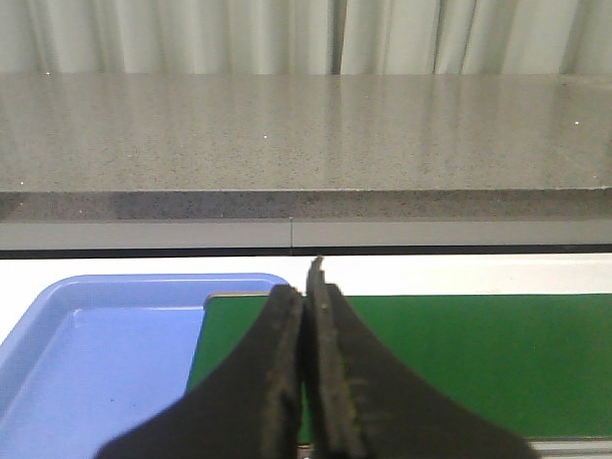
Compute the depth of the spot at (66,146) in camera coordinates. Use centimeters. 71.2
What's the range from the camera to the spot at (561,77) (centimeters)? 110.3
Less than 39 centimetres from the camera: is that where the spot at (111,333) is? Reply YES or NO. NO
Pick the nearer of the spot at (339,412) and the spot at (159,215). spot at (339,412)
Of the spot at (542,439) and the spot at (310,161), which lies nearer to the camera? spot at (542,439)
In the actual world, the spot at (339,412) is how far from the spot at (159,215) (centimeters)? 56.3
